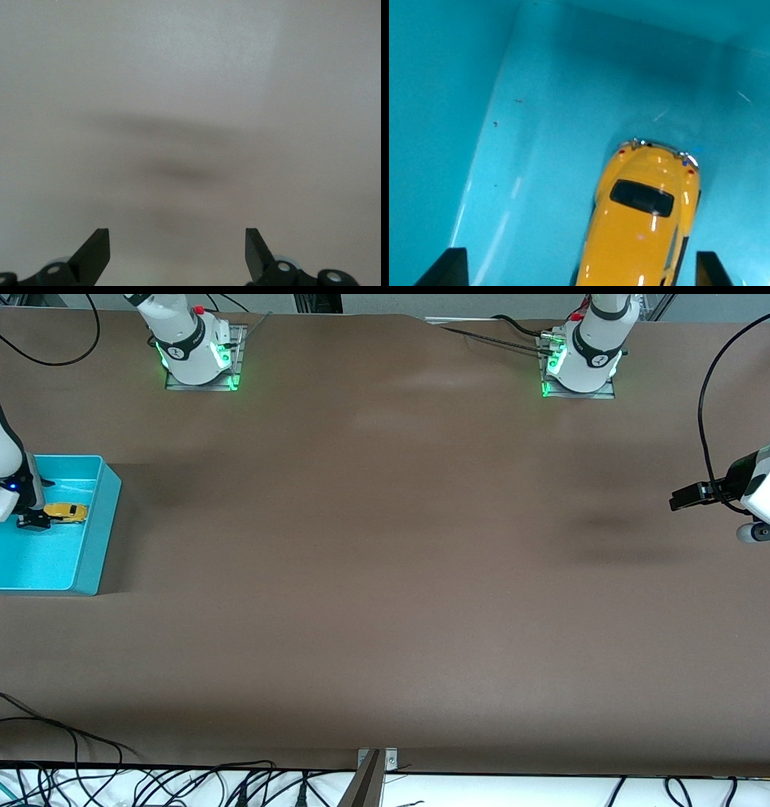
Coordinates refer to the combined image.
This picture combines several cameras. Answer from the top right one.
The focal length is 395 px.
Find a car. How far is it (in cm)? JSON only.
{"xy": [634, 268], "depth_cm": 16.5}
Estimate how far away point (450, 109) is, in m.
0.189
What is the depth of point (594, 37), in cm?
20.3
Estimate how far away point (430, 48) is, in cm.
16.8
